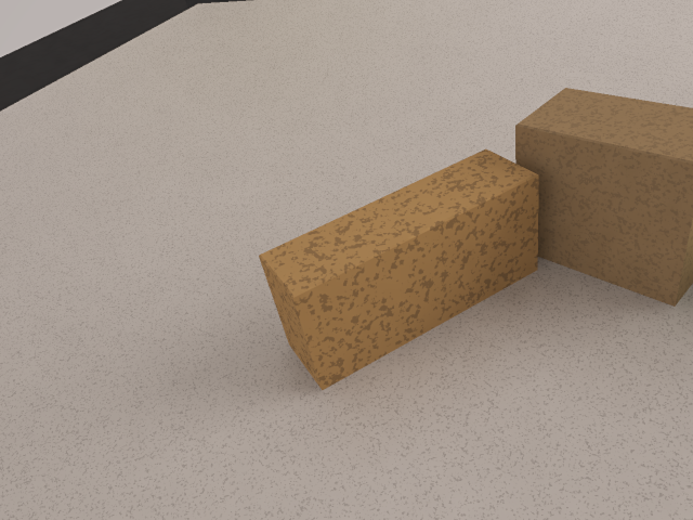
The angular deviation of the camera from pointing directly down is 53°.
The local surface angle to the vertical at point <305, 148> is 90°.
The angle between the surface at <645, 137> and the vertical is 90°.
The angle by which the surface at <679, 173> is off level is 90°.
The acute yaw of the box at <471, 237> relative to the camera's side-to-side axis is 29°.
